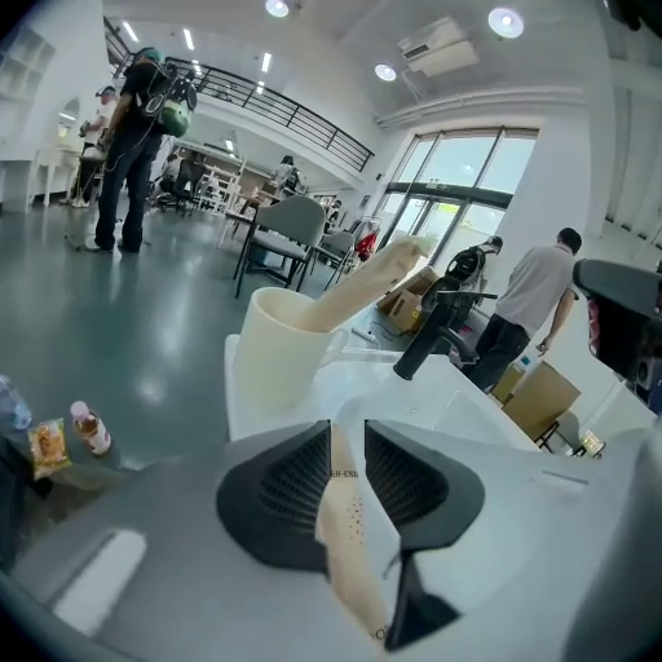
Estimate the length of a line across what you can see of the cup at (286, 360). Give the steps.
True span ~ 11.8 cm
Edge pixels: (273, 407), (305, 297)
Span in the image = sqrt((305 - 273)**2 + (407 - 297)**2) = 115 px
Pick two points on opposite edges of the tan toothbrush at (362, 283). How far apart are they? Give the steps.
True span ~ 2.4 cm
Edge pixels: (355, 273), (375, 299)
Span in the image = sqrt((375 - 355)**2 + (299 - 273)**2) = 33 px
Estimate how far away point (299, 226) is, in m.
1.138
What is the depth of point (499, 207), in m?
2.487
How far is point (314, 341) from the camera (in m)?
0.153
